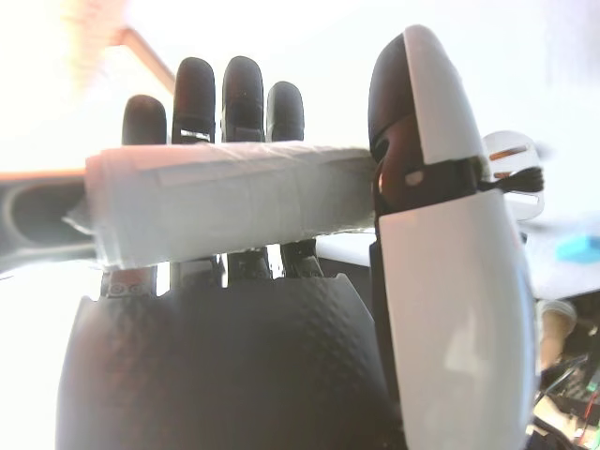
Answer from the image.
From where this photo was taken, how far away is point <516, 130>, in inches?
around 8.0 in
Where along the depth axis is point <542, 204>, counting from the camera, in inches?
around 11.1 in
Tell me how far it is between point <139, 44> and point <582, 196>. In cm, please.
around 38.6 cm
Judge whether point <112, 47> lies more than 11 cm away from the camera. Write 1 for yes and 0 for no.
1
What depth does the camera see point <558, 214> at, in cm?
around 28.7 cm
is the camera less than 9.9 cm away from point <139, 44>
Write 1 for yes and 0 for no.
0
